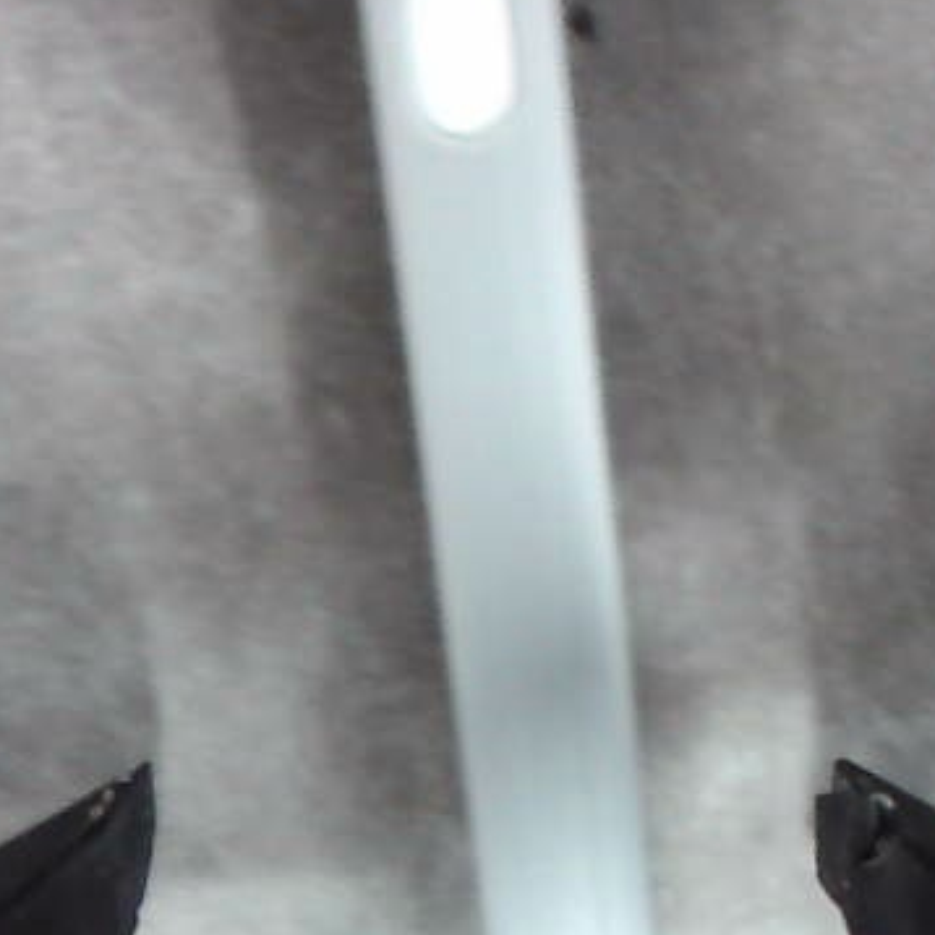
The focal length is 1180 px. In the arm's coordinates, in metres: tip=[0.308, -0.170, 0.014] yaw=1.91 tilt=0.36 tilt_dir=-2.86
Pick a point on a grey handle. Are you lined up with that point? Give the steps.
Grey handle: pixel (523, 591)
Going straight down, the gripper lands at: (488, 805)
Gap right in the picture ≈ 0.003 m
Gap up in the picture ≈ 0.024 m
Picture right, in the arm's axes = (cos(yaw), sin(yaw)) = (cos(1.91), sin(1.91)) = (-0.333, 0.943)
Picture up, in the arm's axes = (-sin(yaw), cos(yaw)) = (-0.943, -0.333)
Move = gap right × picture right + gap up × picture up = 0.003 × (-0.333, 0.943) + 0.024 × (-0.943, -0.333) = (-0.024, -0.005) m
Goal = tip + move = (0.308, -0.170) + (-0.024, -0.005) = (0.284, -0.175) m
Length of the move = √((-0.024)² + (-0.005)²) = 0.025 m
Lined up (within 0.02 m)? 0.025 ≥ 0.02, so no
